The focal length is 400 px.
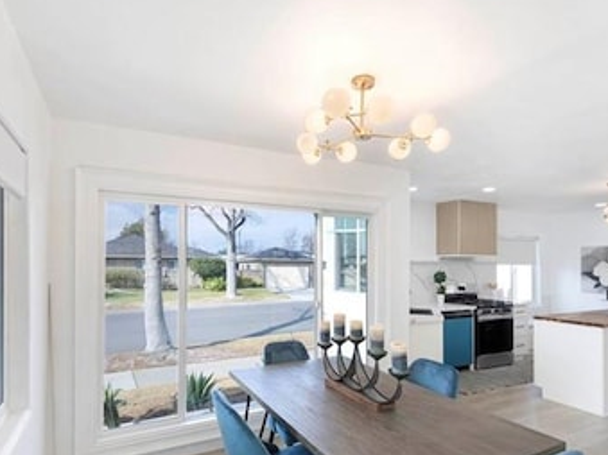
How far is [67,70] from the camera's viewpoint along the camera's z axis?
200 centimetres

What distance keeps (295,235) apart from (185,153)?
3.84ft

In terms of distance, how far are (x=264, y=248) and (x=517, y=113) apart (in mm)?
2026

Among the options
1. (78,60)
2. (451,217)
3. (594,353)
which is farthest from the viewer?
(451,217)

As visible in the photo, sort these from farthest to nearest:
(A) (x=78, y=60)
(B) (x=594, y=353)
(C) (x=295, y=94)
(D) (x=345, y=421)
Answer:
1. (B) (x=594, y=353)
2. (C) (x=295, y=94)
3. (A) (x=78, y=60)
4. (D) (x=345, y=421)

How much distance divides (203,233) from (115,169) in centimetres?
78

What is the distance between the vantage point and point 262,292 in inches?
134

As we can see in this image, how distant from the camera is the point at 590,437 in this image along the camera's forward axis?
10.6ft

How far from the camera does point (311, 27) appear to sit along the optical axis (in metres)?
1.70

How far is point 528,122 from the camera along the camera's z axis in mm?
2856

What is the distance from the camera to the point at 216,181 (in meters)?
3.04

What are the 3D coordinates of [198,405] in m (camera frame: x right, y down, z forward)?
(-0.86, 1.45, 2.98)

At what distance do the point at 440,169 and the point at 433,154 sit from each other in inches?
20.1

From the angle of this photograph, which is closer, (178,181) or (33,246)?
(33,246)

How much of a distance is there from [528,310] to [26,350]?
284 inches

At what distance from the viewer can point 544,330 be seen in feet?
14.2

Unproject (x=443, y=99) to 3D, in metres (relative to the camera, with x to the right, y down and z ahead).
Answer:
(0.78, -0.70, 2.43)

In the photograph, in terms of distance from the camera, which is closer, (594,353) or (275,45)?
(275,45)

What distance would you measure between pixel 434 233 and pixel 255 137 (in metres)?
4.06

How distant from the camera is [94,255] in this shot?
260cm

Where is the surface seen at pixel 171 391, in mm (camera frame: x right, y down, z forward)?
(-1039, 1281, 2866)

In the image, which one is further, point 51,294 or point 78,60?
point 51,294

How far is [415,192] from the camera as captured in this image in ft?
17.3
